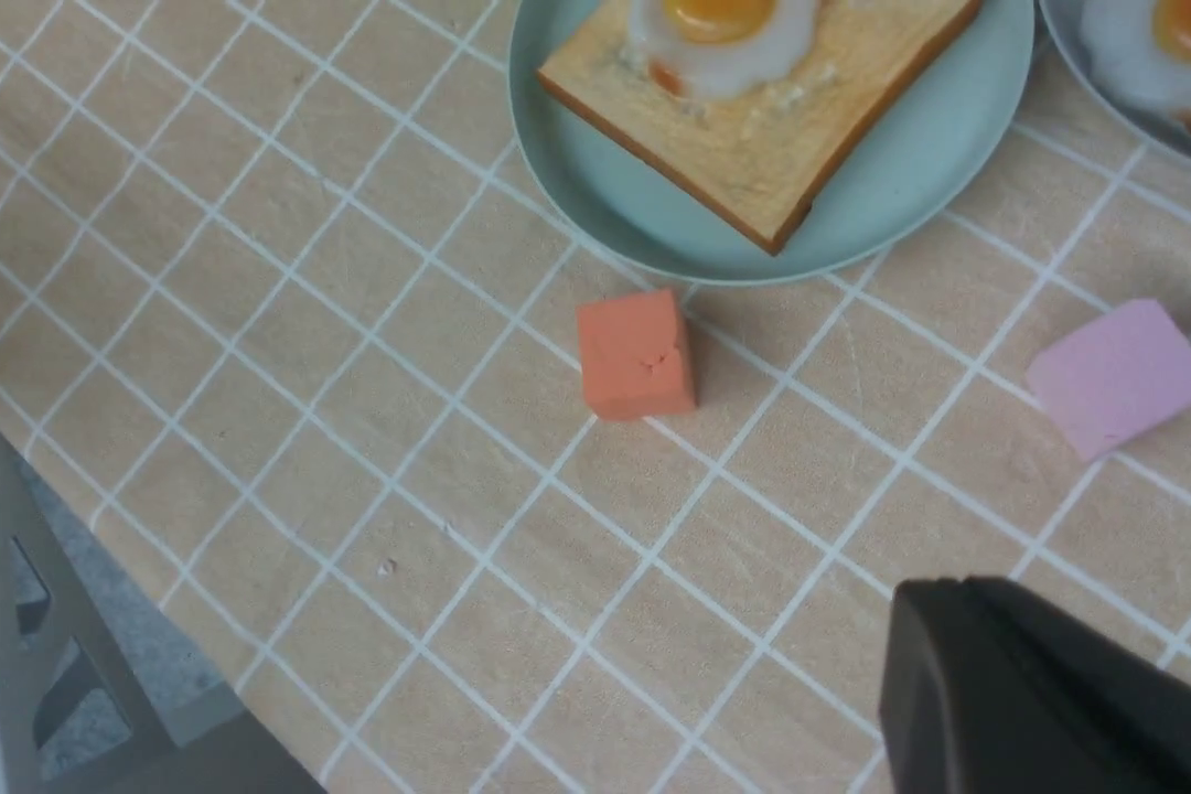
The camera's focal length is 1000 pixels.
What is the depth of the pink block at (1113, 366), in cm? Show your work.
Real size ≈ 3.5 cm
Edge pixels: (1090, 323), (1148, 429)
Size in the image = sqrt((1148 - 1090)^2 + (429 - 323)^2) = 121 px
Distance from the camera = focal length * real size / size in the image = 1000 * 3.5 / 121 = 28.9 cm
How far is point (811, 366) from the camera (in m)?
0.352
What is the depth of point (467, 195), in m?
0.402
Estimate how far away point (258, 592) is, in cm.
38.9
